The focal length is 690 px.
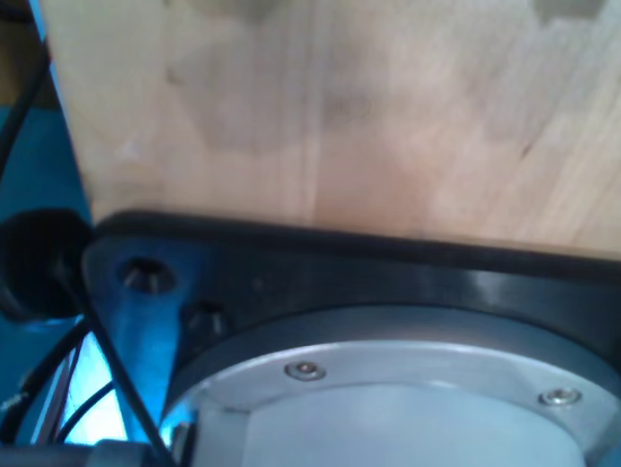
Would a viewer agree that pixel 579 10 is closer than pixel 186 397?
Yes

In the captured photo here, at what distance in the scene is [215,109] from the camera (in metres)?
0.111

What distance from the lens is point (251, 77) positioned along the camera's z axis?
4.17 inches

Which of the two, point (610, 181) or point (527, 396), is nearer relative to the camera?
point (610, 181)

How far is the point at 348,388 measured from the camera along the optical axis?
5.61 inches

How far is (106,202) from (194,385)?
44 millimetres

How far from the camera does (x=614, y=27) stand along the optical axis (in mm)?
95

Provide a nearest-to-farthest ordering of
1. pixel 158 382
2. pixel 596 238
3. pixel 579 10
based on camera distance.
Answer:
1. pixel 579 10
2. pixel 596 238
3. pixel 158 382

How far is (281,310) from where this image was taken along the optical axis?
0.464ft

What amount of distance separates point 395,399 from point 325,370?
0.015 metres

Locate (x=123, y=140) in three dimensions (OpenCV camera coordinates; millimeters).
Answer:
(-32, -16, 118)

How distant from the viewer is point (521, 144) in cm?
11.1

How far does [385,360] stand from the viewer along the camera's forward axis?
0.138 m

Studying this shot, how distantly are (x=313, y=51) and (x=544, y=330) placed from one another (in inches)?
3.01

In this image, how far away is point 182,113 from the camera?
113mm

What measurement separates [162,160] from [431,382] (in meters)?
0.070

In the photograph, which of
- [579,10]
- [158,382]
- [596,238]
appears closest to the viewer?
[579,10]

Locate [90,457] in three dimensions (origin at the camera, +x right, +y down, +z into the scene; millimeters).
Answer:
(-48, 49, 155)

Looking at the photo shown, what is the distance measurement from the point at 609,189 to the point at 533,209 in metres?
0.013

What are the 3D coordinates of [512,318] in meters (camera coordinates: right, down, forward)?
(0.040, 0.017, 0.138)

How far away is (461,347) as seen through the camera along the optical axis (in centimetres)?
13.3

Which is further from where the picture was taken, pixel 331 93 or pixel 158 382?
pixel 158 382

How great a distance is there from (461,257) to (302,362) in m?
0.039
